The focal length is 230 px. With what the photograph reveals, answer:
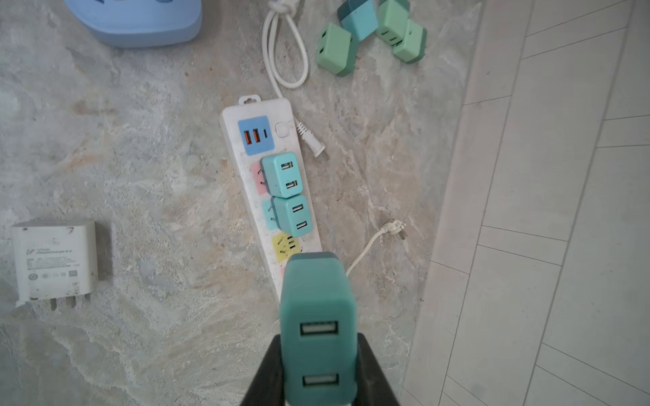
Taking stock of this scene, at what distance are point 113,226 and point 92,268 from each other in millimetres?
41

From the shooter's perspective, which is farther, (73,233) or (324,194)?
(324,194)

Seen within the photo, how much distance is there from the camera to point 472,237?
45.7cm

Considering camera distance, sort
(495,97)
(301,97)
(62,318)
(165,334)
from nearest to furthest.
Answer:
(62,318)
(165,334)
(301,97)
(495,97)

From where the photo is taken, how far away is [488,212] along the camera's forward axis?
43.6 cm

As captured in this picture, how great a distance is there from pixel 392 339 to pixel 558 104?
1.645 ft

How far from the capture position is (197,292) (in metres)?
0.285

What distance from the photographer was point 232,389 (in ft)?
1.074

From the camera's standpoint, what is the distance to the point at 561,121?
14.26 inches

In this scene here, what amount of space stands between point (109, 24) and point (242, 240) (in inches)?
8.90

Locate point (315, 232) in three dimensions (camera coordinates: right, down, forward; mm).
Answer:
(1, 23, 332)

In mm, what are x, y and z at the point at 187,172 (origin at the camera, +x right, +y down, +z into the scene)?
(-145, -45, 258)

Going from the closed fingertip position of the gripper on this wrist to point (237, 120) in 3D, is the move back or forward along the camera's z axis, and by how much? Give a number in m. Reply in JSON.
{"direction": "forward", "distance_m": 0.154}

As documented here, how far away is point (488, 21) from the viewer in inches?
18.00

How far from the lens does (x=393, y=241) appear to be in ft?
1.524

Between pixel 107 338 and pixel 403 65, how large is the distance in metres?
0.561

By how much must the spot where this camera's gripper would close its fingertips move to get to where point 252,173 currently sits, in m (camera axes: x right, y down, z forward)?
(-0.074, -0.096, 0.171)

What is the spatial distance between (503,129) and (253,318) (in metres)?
0.533

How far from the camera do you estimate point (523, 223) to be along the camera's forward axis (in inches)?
15.49

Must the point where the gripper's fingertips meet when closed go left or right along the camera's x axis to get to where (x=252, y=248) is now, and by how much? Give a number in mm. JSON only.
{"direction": "left", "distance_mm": 87}

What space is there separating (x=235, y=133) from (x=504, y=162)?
0.468 metres

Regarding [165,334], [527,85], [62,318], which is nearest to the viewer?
[62,318]

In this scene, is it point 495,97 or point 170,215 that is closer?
point 170,215

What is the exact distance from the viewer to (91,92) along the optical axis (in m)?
0.210

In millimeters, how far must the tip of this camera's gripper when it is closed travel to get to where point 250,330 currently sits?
273

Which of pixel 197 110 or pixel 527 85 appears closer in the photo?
pixel 197 110

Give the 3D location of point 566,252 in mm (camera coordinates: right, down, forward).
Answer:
(387, 52, 350)
